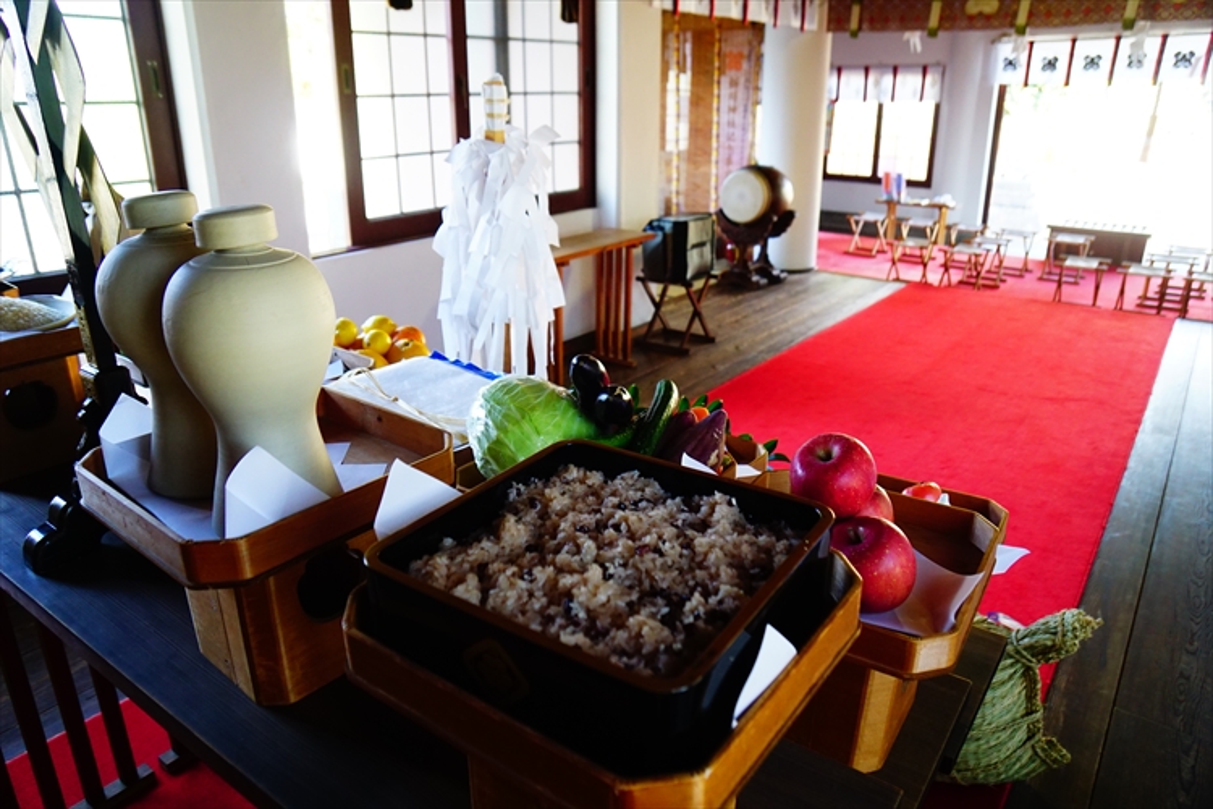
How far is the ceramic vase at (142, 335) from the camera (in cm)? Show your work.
Endpoints: (142, 194), (165, 497)
Real size: about 31.8 cm
Apparent size = sqrt((165 - 142)^2 + (497 - 194)^2) = 304 px
Focal length: about 810 px
Depth = focal length * real size / apparent size = 810 * 31.8 / 304 = 84.7 cm
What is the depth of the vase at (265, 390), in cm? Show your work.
Endpoints: (251, 205), (330, 497)
Real size: about 29.0 cm
Apparent size = sqrt((330 - 251)^2 + (497 - 205)^2) = 302 px
Depth = focal length * real size / apparent size = 810 * 29.0 / 302 = 77.8 cm
